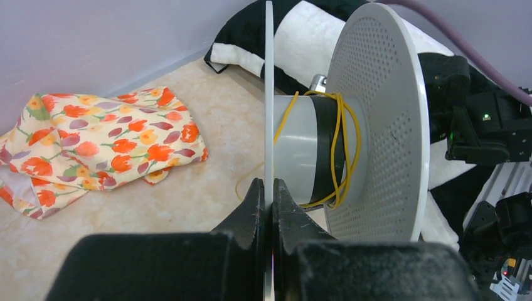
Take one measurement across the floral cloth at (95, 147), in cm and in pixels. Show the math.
Physical size ≈ 17.9 cm
Edges: (79, 94), (108, 189)
Size in the image = sqrt((108 - 79)^2 + (189 - 94)^2) = 99 px
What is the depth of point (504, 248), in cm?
46.1
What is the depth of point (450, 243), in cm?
47.0
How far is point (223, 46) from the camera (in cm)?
62.8
